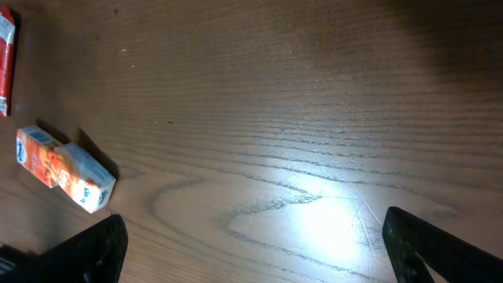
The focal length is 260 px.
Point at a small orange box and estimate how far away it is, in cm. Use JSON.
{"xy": [35, 142], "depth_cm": 31.5}
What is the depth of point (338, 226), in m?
0.198
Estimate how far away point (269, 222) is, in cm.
22.4
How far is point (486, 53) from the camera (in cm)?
13.7
